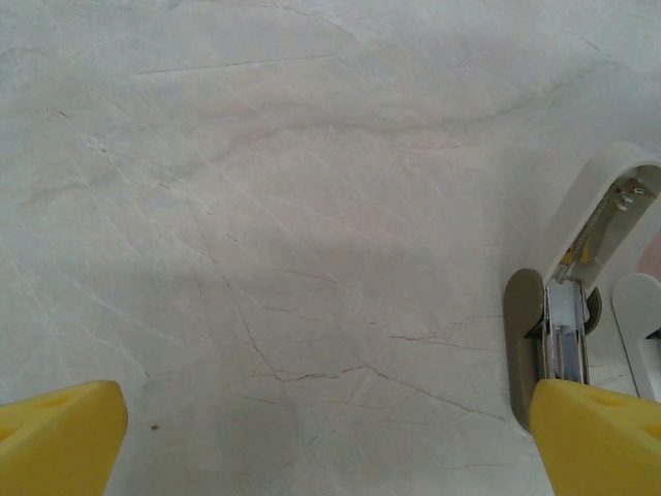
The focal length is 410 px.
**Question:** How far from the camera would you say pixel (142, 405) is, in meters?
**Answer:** Estimated at 0.144 meters.

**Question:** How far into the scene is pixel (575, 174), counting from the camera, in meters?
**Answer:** Looks like 0.217 meters.

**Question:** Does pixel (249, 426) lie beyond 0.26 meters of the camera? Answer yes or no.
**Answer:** no

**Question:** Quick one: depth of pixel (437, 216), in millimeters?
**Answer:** It's 193 millimeters away.

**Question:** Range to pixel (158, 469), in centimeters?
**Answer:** Roughly 13.7 centimeters.

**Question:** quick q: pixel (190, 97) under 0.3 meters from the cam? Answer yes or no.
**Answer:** yes

